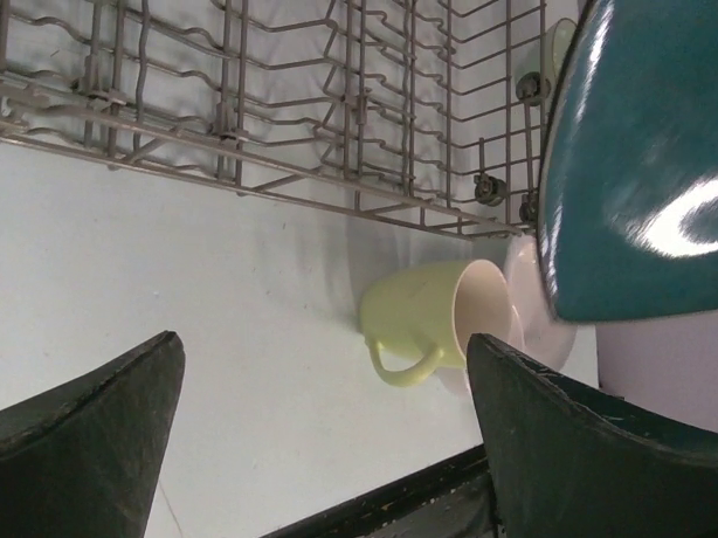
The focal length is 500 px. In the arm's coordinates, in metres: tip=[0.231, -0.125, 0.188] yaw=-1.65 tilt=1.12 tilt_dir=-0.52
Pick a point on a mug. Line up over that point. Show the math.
Mug: pixel (433, 321)
Where the gripper would land: (113, 330)
Error right in the picture ≈ 0.186 m
Error up in the picture ≈ 0.005 m
Picture right, in the arm's axes = (cos(yaw), sin(yaw)) = (cos(-1.65), sin(-1.65)) = (-0.079, -0.997)
Picture up, in the arm's axes = (-sin(yaw), cos(yaw)) = (0.997, -0.079)
Move = error right × picture right + error up × picture up = 0.186 × (-0.079, -0.997) + 0.005 × (0.997, -0.079) = (-0.010, -0.186) m
Target = tip + move = (0.231, -0.125) + (-0.010, -0.186) = (0.221, -0.311) m
Length of the move = √((-0.010)² + (-0.186)²) = 0.186 m
Already lined up (within 0.02 m)? 0.186 ≥ 0.02, so no
